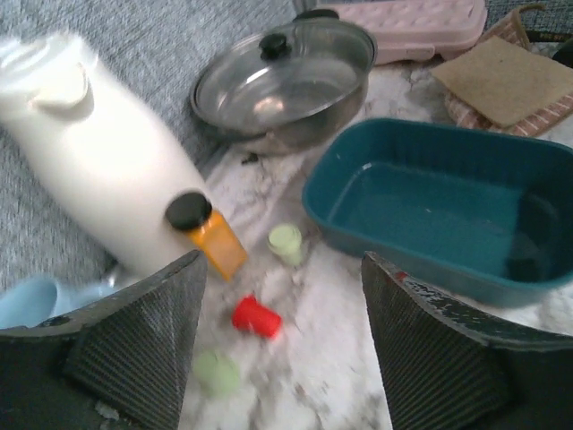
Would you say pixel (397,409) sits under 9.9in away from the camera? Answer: Yes.
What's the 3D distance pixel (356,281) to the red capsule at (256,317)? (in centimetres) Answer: 10.6cm
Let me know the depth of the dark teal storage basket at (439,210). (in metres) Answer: Roughly 0.371m from the viewpoint.
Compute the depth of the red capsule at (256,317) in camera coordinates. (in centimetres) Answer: Looks like 32.9cm.
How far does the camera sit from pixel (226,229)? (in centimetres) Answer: Close to 35.5cm.
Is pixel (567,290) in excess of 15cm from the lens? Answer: Yes.
